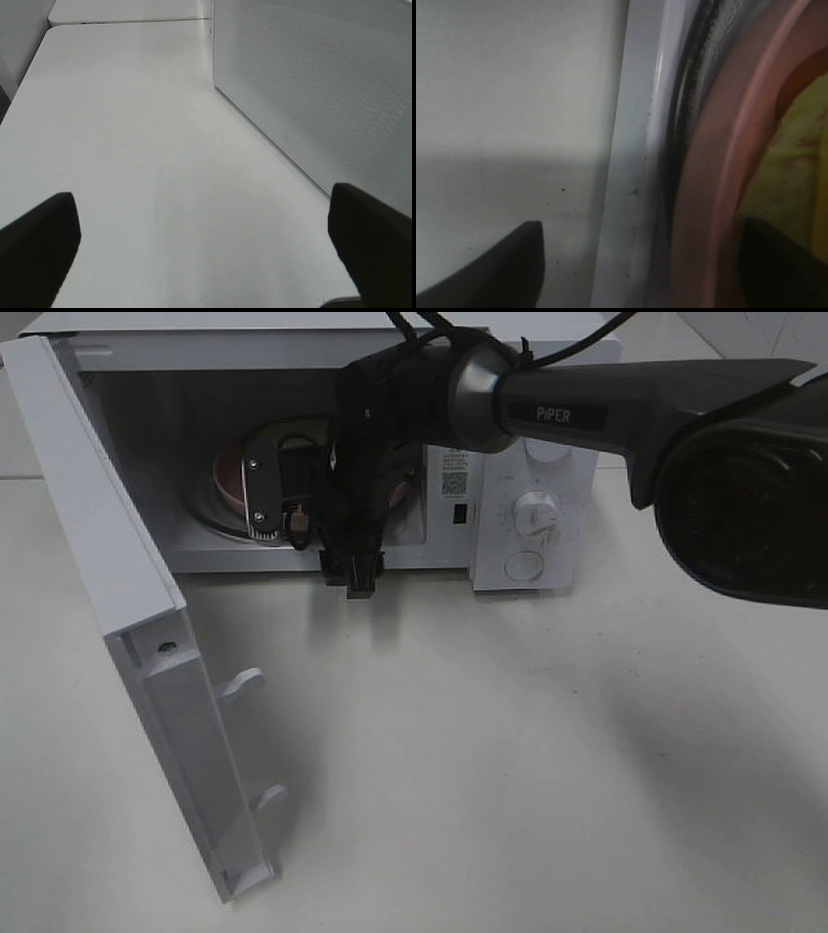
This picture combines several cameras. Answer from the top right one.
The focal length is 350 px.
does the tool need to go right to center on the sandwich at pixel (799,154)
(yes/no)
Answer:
yes
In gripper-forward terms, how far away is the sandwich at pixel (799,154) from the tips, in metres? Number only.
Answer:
0.006
